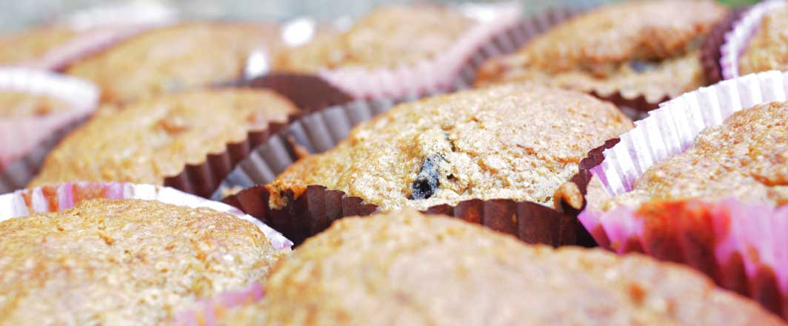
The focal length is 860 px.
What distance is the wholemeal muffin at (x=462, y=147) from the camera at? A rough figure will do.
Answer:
153 mm.
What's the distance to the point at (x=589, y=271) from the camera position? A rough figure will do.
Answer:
117 mm.
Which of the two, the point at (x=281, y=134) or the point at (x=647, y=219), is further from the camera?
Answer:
The point at (x=281, y=134).
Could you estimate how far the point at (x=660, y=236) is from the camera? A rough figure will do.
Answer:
126 mm.
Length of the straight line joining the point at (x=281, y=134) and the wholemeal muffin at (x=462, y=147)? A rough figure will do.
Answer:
48 mm.
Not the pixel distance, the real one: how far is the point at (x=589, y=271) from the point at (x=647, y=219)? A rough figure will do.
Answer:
15 mm.
